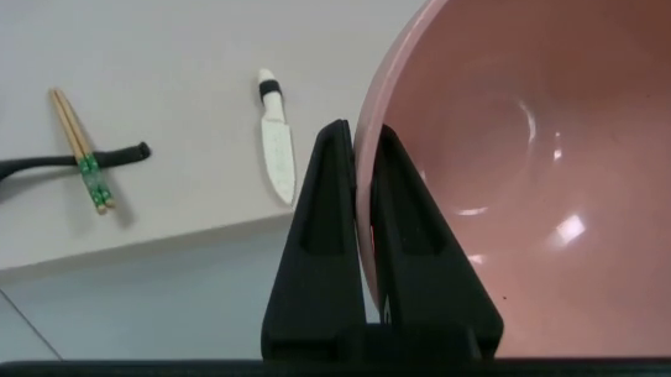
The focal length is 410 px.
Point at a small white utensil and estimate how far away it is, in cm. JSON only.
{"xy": [277, 155], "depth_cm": 38.9}
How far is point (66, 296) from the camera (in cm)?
33.8
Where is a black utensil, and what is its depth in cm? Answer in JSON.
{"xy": [9, 169], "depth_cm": 32.5}
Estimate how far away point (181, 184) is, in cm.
35.9
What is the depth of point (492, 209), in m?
0.17
